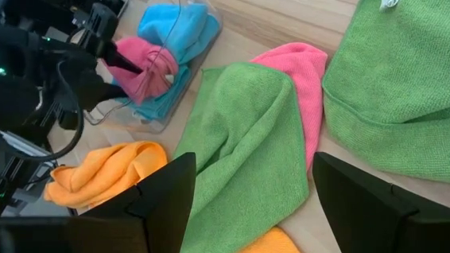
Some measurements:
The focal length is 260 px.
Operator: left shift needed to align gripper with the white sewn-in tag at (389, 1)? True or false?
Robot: false
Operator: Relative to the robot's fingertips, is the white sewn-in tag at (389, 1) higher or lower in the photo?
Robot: higher
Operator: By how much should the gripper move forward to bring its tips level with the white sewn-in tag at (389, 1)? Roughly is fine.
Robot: 20 centimetres
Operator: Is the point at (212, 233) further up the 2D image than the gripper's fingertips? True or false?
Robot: false
